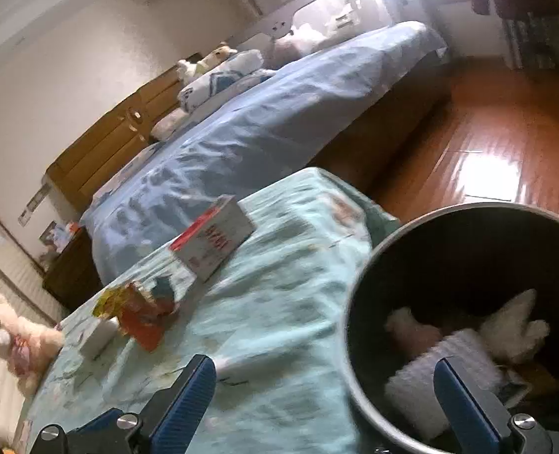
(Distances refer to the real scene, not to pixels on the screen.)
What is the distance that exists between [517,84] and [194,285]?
2004mm

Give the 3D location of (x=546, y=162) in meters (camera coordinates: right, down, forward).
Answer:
(0.924, -0.280, 0.764)

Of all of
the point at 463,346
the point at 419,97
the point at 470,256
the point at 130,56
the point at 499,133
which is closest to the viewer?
the point at 463,346

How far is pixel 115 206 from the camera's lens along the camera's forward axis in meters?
0.729

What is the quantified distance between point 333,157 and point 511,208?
757mm

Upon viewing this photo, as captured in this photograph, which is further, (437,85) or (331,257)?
(437,85)

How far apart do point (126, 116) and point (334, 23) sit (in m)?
1.816

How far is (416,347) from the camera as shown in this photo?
0.218 meters

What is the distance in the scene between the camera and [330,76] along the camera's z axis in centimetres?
90.2

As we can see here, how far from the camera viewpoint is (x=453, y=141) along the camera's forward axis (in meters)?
1.148

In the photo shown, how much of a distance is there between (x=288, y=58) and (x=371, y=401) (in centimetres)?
237.2

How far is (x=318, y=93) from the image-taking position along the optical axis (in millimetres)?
848

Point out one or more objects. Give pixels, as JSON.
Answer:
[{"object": "plush bear", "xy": [16, 336]}]

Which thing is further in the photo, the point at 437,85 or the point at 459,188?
the point at 437,85

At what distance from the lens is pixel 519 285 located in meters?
0.206

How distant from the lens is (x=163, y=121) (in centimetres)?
244.1

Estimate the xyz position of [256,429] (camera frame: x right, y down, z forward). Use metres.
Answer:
(-0.017, 0.119, 0.154)

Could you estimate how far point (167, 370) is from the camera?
0.242 metres
